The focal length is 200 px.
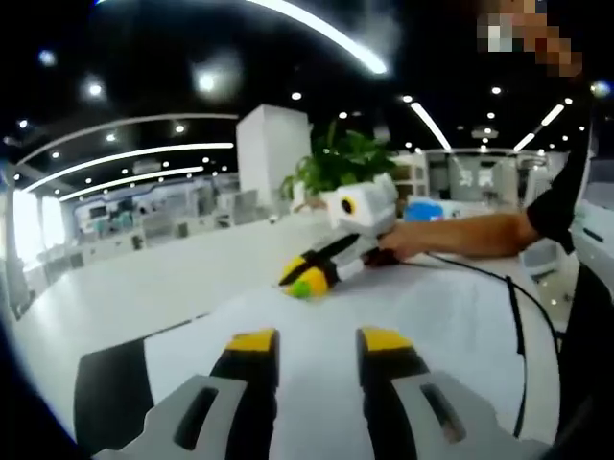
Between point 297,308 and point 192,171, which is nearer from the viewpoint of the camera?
point 297,308

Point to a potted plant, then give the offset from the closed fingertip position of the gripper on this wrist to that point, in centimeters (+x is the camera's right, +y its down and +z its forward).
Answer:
[341,163], offset (8.2, -26.0, 43.8)

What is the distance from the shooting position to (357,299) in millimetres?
242

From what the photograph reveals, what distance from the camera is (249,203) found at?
2.63 m

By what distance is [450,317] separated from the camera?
0.548 feet

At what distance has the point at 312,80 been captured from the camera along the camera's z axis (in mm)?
2680

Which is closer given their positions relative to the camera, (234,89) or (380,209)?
(380,209)

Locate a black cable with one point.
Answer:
(542,310)

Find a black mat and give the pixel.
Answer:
(110, 383)

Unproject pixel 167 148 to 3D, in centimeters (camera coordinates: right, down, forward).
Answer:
(-332.0, -199.7, 344.4)

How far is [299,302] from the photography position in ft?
0.82

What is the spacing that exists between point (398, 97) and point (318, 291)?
424.6 centimetres

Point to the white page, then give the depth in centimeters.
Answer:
(432, 327), 16.2 centimeters

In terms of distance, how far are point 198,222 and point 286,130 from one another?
7.161 feet

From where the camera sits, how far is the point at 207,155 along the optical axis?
452.2cm

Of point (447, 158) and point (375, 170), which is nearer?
point (375, 170)

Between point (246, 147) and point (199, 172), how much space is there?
1.93 meters

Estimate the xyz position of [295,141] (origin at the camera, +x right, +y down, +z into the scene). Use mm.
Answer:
(-323, -1725, 3441)

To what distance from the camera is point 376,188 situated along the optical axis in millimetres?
258

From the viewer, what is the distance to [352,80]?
2.68m

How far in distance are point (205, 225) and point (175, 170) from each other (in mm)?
2910
